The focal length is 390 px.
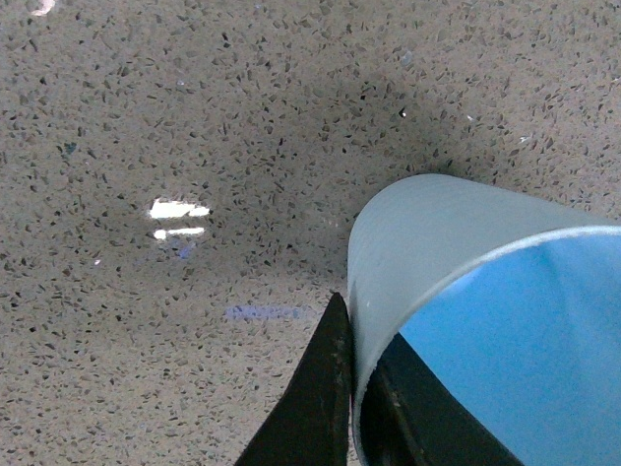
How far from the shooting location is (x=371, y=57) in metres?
0.140

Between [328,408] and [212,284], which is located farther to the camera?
[212,284]

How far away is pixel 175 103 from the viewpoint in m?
0.133

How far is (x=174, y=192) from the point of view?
5.51 inches

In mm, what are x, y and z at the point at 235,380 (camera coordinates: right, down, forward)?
(-31, 62, 163)

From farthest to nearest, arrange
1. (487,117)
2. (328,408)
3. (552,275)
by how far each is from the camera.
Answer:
(487,117) > (552,275) > (328,408)

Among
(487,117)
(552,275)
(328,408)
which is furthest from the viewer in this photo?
(487,117)

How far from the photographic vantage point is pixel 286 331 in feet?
0.530

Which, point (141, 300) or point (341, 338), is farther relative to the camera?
point (141, 300)

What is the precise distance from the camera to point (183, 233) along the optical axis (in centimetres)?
14.4

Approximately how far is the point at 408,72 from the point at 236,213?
8.1 centimetres

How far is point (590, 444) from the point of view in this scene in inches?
3.96

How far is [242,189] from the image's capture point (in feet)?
0.472

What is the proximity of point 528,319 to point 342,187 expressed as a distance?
0.263ft

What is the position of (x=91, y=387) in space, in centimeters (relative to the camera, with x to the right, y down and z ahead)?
(-8.6, 6.1, 15.2)

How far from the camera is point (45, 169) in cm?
13.1

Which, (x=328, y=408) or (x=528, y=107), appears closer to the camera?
(x=328, y=408)

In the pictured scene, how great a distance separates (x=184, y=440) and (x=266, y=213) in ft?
0.344

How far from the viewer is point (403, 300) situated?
0.235 feet

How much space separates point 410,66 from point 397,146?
0.094ft

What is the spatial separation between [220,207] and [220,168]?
14mm

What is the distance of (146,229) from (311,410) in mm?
103

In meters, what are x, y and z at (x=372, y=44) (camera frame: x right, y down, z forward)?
(0.022, -0.066, 0.139)
